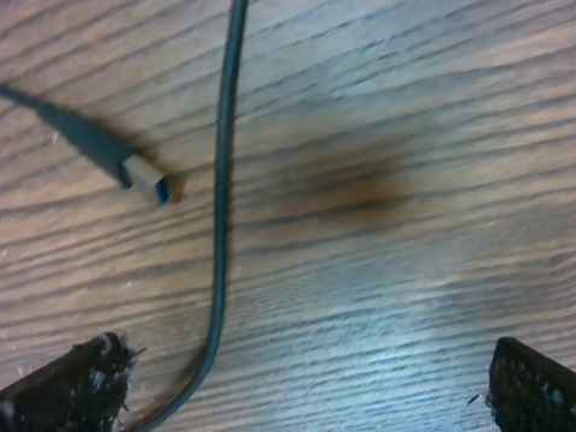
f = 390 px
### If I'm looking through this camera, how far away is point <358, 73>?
Roughly 12.2 cm

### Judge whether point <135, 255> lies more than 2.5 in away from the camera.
Yes

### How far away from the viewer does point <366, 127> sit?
Roughly 12.5 cm

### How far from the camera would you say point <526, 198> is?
Roughly 12.3 cm

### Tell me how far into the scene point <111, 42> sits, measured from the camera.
Roughly 12.9 cm

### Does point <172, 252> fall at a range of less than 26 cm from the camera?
Yes

